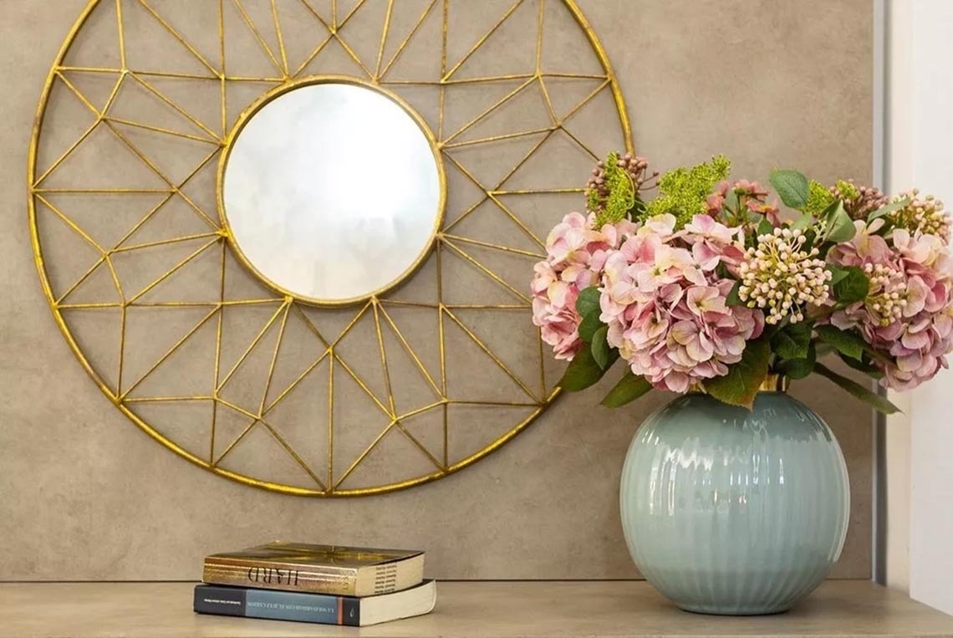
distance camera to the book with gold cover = 1.64 meters
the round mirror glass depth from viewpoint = 1.90 meters
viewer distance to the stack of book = 1.64 meters
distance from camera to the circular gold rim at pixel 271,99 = 1.91 meters
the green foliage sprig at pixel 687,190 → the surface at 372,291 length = 0.40 meters
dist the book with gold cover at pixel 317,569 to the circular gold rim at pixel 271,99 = 0.55 meters
